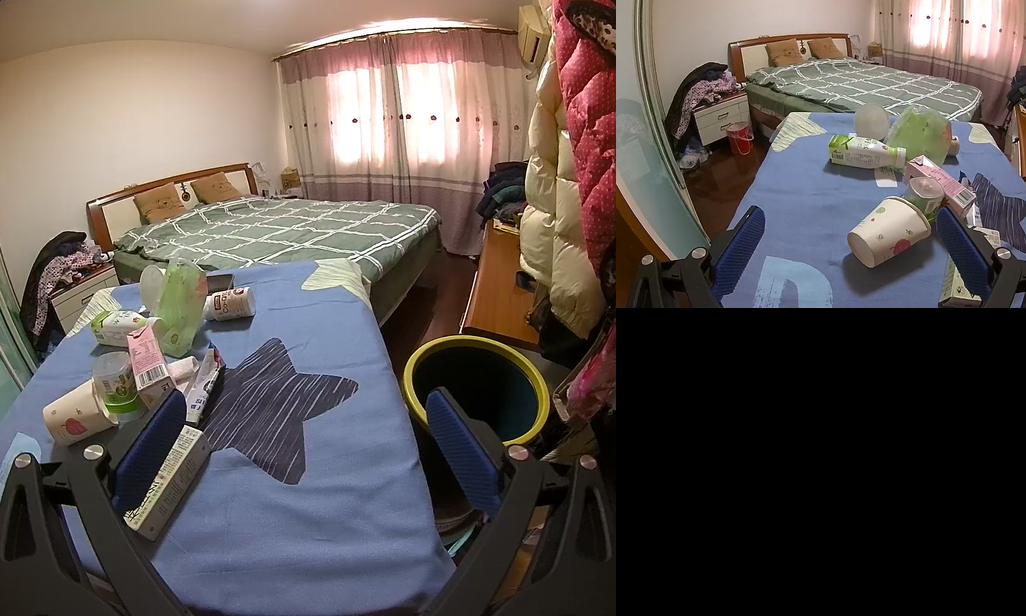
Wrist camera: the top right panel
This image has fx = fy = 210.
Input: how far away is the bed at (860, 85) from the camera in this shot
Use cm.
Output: 183.2 cm
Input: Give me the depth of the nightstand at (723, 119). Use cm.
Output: 177.5 cm
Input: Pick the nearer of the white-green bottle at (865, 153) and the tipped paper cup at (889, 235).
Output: The tipped paper cup
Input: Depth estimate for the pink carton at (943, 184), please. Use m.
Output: 0.289 m
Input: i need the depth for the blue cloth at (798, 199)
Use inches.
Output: 13.6 in
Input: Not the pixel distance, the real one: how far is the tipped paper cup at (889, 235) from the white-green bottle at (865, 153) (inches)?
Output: 7.8 in
